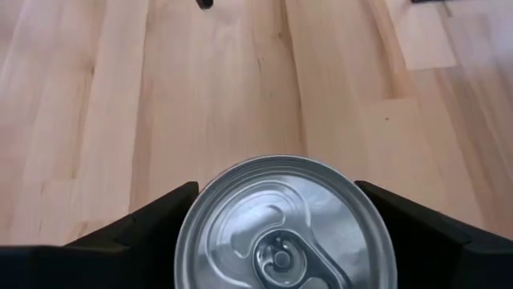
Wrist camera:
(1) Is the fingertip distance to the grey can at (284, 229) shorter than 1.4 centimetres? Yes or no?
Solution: no
